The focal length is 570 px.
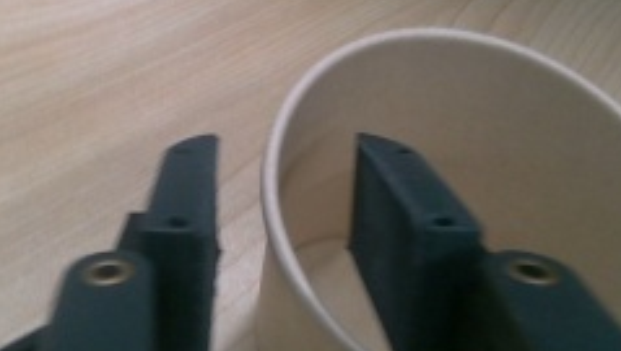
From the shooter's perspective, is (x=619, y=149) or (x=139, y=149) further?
(x=139, y=149)

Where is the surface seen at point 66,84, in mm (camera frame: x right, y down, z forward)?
(-84, -31, 182)

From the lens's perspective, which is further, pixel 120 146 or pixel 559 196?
pixel 120 146

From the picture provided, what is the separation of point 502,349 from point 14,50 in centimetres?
18.2

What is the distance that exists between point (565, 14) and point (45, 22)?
223mm

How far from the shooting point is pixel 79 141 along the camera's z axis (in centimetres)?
17.3

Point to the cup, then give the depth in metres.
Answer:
[588, 162], 0.122 metres

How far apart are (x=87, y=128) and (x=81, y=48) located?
0.036 m

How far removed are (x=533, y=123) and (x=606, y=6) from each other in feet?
0.616

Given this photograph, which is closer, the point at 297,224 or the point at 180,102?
the point at 297,224

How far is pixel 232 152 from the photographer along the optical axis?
0.610 feet

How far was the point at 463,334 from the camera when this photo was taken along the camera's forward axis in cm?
7.9

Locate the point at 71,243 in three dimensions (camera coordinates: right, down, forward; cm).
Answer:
(-6.9, 2.0, 15.6)

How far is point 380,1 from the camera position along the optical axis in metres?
0.243

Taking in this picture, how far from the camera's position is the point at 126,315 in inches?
2.45

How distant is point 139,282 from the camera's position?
0.068 metres

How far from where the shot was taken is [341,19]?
0.232m

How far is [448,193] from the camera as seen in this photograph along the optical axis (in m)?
0.084
